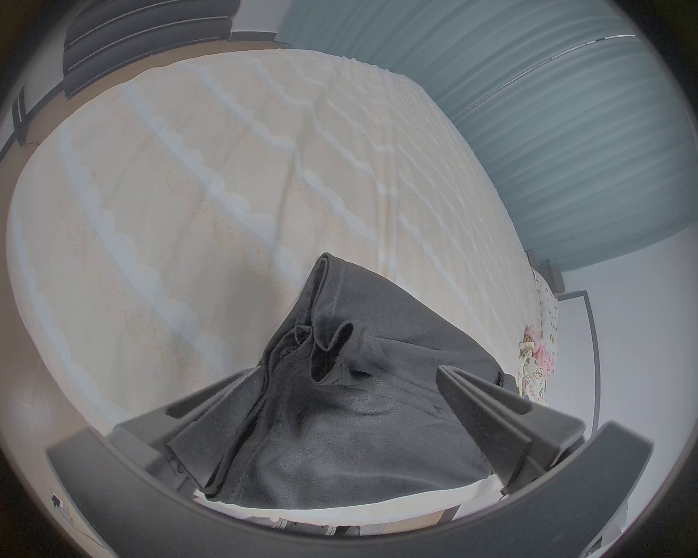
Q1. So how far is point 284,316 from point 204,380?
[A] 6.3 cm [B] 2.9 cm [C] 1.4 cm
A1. [A] 6.3 cm

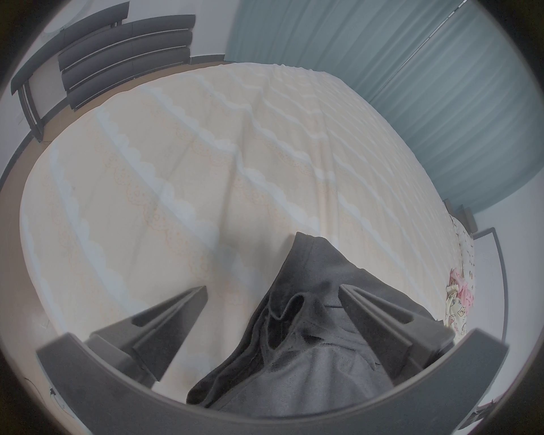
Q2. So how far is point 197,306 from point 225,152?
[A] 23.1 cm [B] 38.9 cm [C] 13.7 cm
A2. [C] 13.7 cm

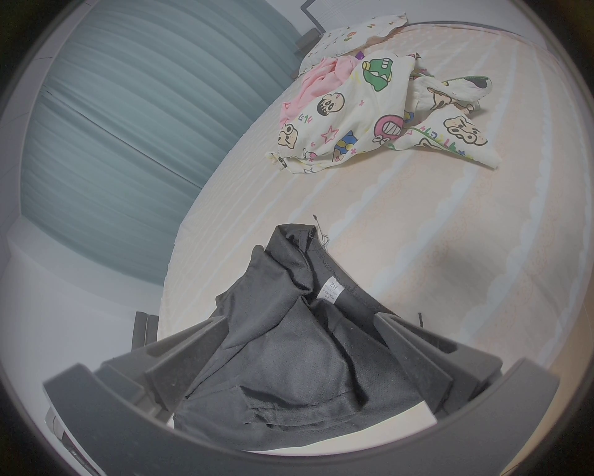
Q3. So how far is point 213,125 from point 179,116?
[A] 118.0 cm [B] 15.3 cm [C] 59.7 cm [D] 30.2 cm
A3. [D] 30.2 cm

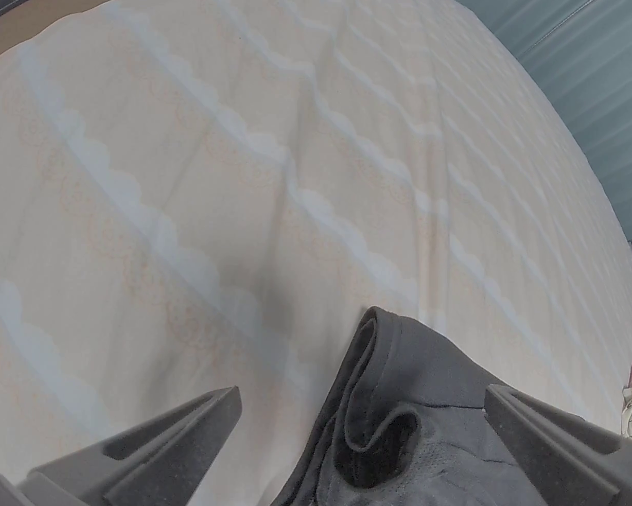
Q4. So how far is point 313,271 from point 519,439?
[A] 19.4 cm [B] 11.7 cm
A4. [B] 11.7 cm

